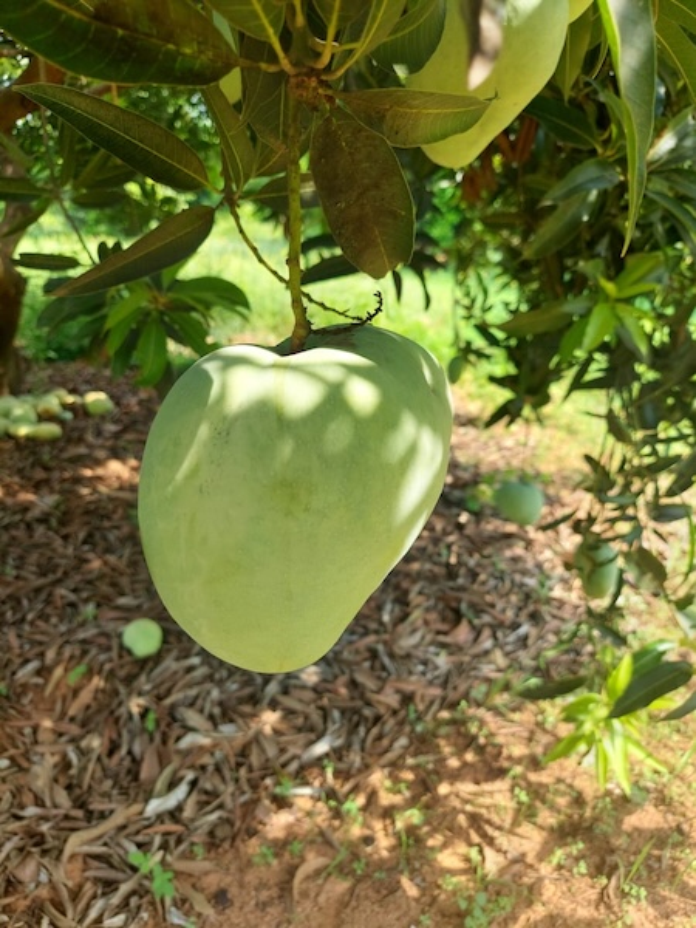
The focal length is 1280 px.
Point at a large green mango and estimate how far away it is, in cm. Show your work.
Pixel: (291, 489)
Opposite edges: (189, 631), (396, 334)
Size in the image = √((396 − 189)² + (631 − 334)²) = 362 px
Physical size ≈ 15.1 cm
Distance from the camera = focal length × physical size / size in the image = 1280 × 15.1 / 362 = 53.4 cm
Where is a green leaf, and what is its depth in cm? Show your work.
Pixel: (124, 135)
Opposite edges: (25, 84), (208, 181)
Size in the image = √((208 − 25)² + (181 − 84)²) = 207 px
Physical size ≈ 9.1 cm
Distance from the camera = focal length × physical size / size in the image = 1280 × 9.1 / 207 = 56.3 cm
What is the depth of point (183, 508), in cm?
52.3
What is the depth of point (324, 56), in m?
0.506
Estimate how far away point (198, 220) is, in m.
0.610
